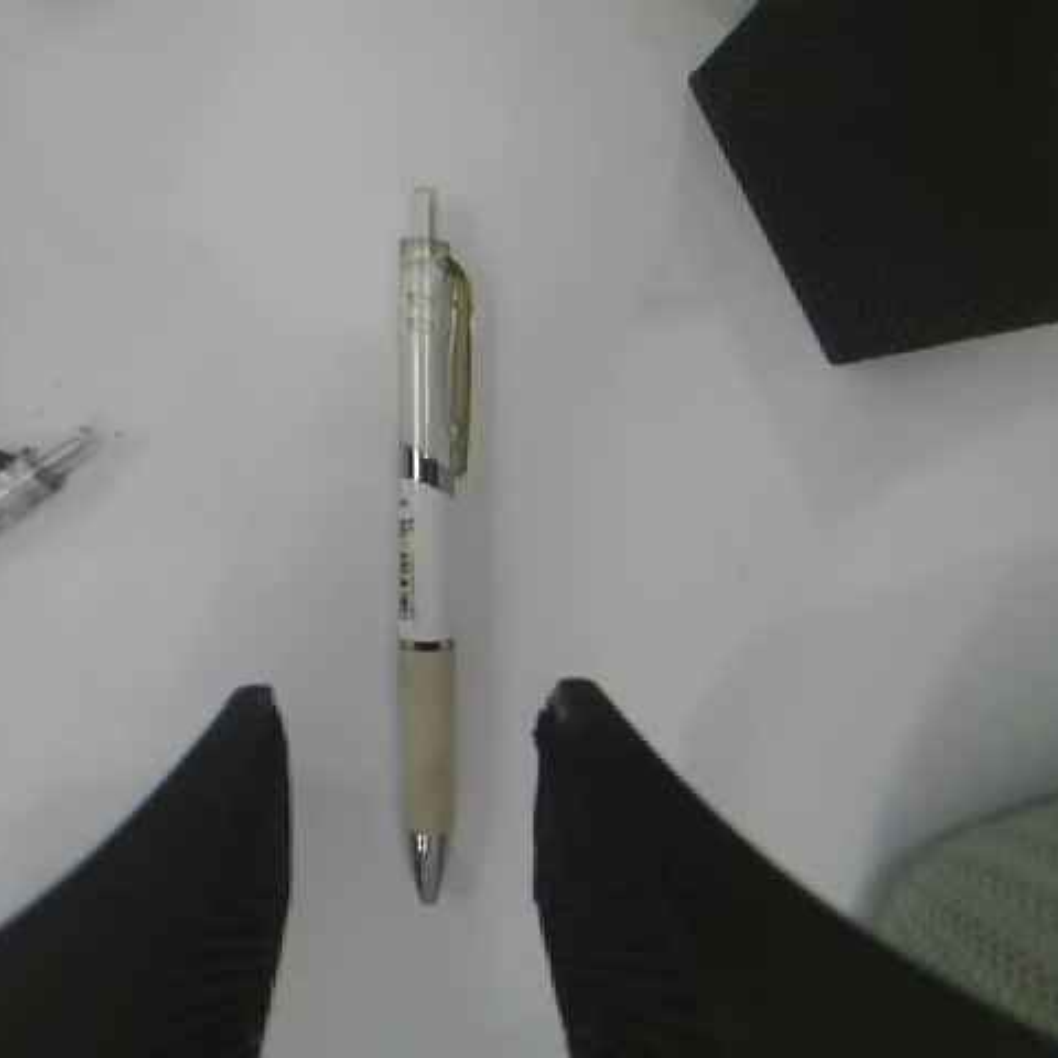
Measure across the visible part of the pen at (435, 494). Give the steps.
Real size ~ 15.1 cm
Endpoints: (435, 195), (435, 900)
Size in pixels = 900 - 195 = 705 px
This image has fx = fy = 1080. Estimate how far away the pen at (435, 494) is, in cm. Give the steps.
Distance = focal length * real size / size in pixels = 1080 * 15.1 / 705 = 23.1 cm
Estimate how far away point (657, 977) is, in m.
0.071
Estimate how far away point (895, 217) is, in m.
0.188
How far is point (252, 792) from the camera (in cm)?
9.3
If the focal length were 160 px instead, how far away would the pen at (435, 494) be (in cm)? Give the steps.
Distance = focal length * real size / size in pixels = 160 * 15.1 / 705 = 3.4 cm
